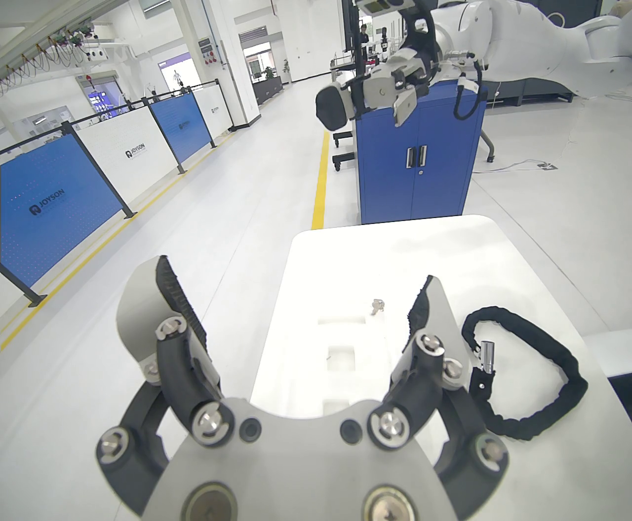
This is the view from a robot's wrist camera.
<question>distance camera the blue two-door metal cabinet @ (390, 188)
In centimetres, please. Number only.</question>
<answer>140</answer>
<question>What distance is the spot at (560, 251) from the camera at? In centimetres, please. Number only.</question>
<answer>123</answer>
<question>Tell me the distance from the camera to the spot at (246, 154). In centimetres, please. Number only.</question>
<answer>389</answer>
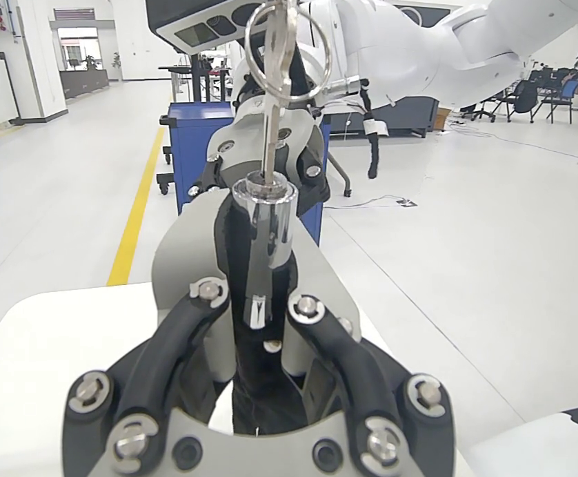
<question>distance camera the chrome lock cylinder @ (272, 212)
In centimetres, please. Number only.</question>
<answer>10</answer>
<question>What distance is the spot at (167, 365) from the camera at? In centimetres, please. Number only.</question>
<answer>7</answer>
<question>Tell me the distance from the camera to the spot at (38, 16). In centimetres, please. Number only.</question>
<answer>447</answer>
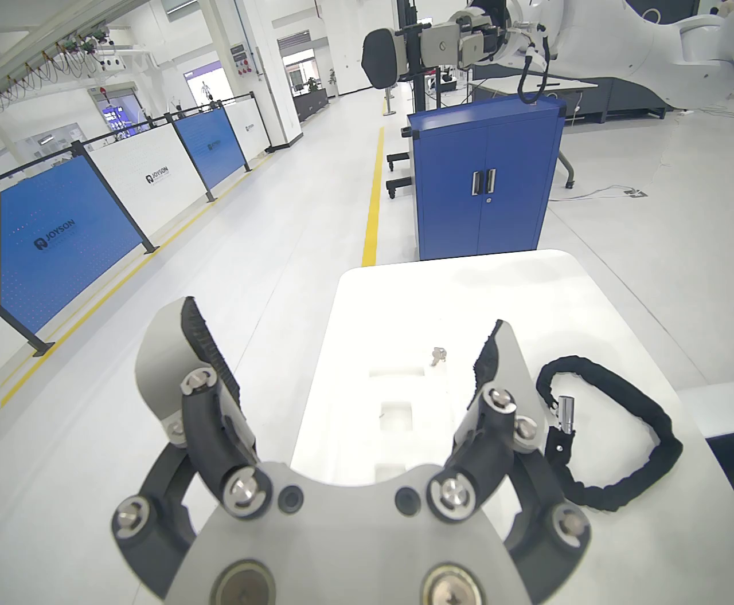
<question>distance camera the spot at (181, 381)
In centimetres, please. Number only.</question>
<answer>8</answer>
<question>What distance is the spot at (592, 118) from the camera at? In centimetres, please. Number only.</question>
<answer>308</answer>
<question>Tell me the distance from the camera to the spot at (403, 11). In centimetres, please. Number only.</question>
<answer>170</answer>
